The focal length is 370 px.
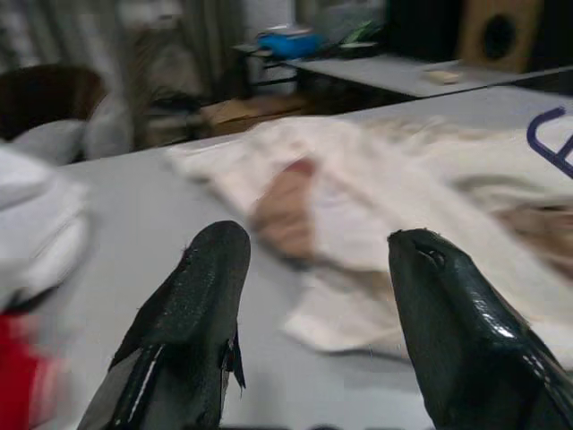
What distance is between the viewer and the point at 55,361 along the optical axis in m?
0.253

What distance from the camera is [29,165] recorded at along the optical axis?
0.371 metres

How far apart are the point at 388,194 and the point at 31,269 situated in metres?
0.326

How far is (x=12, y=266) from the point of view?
10.63 inches

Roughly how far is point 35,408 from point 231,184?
0.292 m

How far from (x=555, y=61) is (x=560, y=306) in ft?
3.181

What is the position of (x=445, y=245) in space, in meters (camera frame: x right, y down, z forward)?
(0.035, 0.006, 0.081)

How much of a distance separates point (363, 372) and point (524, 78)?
0.950 m

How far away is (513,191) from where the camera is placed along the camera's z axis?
0.328 meters

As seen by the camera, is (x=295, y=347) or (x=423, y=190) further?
(x=423, y=190)

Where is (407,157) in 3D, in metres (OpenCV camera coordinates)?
(0.136, -0.071, 0.419)

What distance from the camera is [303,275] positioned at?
0.303 metres

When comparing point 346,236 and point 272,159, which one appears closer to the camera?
point 346,236

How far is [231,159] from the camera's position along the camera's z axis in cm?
51.3

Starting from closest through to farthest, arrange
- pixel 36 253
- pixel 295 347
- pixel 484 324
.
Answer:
1. pixel 484 324
2. pixel 295 347
3. pixel 36 253

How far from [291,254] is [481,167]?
0.216m

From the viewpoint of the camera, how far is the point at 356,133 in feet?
1.724

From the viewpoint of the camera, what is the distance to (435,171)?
38.0cm

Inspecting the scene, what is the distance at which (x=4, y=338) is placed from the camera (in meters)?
0.240

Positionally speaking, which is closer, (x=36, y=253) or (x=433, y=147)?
(x=36, y=253)

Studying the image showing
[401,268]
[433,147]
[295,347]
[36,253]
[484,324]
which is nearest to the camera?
[484,324]

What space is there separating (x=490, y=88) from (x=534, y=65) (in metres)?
0.209

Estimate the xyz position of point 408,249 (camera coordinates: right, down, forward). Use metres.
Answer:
(0.029, 0.008, 0.090)
